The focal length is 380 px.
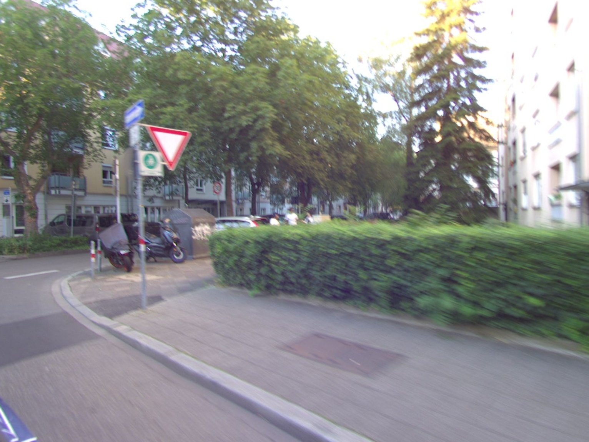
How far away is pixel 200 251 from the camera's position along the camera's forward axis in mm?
13693

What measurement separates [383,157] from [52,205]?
2186 cm

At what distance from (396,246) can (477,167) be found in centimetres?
1904

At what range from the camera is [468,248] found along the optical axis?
4335mm

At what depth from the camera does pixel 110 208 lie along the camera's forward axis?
30018 millimetres

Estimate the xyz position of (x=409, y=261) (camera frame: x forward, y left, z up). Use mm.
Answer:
(4951, -1490, -511)

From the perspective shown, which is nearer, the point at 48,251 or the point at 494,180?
the point at 48,251

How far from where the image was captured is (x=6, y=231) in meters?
20.8

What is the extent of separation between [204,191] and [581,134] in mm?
35049

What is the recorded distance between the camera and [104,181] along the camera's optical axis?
30.0 metres

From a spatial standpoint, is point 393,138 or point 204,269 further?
point 393,138

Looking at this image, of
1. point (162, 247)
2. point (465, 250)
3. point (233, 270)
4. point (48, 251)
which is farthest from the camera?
point (48, 251)

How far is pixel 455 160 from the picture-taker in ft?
71.3

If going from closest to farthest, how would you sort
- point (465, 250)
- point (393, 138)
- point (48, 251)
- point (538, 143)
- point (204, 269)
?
point (465, 250)
point (204, 269)
point (538, 143)
point (48, 251)
point (393, 138)

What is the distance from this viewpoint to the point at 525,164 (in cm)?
2025

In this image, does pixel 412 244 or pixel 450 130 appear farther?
pixel 450 130

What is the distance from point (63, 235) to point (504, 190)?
31.6 metres

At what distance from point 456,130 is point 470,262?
18794 millimetres

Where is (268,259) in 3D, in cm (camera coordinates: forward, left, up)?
(681, 45, -66)

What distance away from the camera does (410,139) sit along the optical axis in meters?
23.2

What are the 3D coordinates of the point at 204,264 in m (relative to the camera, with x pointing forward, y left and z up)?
(12.38, 2.88, -1.36)

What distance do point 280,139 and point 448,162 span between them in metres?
12.1

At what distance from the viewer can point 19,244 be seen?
1989 cm
